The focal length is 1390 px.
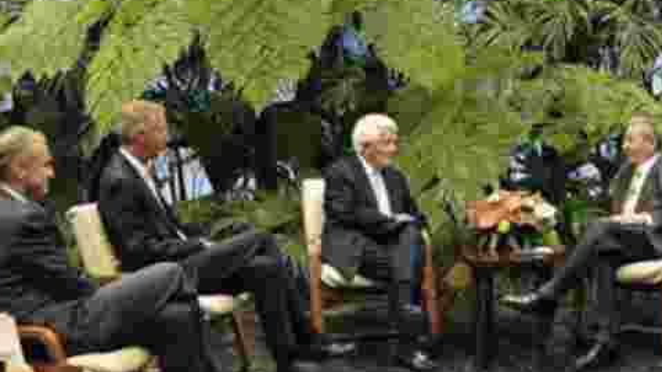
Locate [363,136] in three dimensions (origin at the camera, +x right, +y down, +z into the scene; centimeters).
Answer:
(16, -25, 687)

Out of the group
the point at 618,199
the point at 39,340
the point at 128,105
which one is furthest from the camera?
the point at 618,199

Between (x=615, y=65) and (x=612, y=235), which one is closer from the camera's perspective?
(x=612, y=235)

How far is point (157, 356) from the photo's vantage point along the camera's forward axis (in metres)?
4.94

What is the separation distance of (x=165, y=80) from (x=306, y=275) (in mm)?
1866

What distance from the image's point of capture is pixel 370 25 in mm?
7147

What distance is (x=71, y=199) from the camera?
870 cm

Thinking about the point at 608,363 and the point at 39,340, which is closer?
the point at 39,340

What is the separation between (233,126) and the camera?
8.45 m

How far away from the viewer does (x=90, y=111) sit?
7.22 meters

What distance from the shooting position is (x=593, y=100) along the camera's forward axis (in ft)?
23.7

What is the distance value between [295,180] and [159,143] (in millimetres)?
2536

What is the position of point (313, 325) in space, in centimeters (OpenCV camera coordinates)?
(-8, 68, 674)

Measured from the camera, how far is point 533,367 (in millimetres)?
6415

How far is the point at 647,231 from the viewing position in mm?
6551

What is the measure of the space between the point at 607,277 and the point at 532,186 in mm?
1465

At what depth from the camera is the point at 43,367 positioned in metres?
4.25

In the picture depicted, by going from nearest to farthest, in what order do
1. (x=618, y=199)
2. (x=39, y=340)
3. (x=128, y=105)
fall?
(x=39, y=340) → (x=128, y=105) → (x=618, y=199)

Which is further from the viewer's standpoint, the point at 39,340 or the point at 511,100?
the point at 511,100

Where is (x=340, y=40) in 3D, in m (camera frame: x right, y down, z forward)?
(0.06, -0.88, 8.49)

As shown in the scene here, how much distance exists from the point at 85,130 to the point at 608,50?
10.3ft

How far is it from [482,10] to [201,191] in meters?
2.90

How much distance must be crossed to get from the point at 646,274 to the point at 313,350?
1.60m
